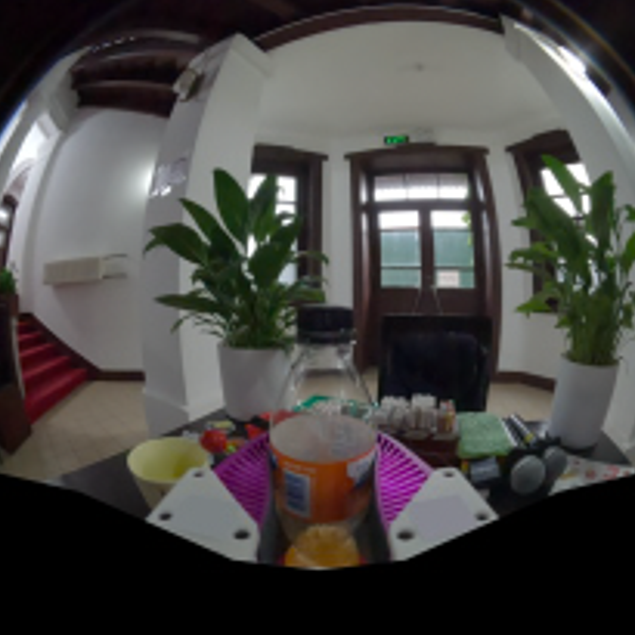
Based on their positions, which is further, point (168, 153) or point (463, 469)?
point (168, 153)

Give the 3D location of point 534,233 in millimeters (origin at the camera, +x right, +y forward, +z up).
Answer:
(2430, 2171, 962)

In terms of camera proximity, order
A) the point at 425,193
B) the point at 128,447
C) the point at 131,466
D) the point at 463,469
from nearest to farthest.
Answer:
the point at 131,466, the point at 463,469, the point at 128,447, the point at 425,193

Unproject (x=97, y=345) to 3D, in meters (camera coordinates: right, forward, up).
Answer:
(-2.595, 2.366, -0.308)

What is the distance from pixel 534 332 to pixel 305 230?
328.3 cm

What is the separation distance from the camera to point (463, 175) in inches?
118.62

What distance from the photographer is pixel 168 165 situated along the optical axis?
120.8 cm

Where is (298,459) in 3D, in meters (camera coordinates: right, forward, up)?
(-0.007, 0.094, -0.055)

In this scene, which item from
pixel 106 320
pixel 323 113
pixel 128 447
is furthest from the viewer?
pixel 323 113

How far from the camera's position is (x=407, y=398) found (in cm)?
86.3

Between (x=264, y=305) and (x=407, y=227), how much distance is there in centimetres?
335.7

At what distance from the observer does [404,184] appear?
3399mm

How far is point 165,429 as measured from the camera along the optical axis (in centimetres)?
123.5

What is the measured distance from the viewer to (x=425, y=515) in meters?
0.063

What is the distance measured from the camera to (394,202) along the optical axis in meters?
3.423

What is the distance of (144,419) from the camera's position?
1.741 m

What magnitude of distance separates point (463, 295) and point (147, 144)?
4.691m

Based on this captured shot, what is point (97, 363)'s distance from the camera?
236.6cm

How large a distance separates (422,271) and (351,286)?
3.197 feet

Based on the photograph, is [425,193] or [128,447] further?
[425,193]

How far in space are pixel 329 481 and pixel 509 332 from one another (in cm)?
339.6

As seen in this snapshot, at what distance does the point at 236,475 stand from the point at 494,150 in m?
4.023
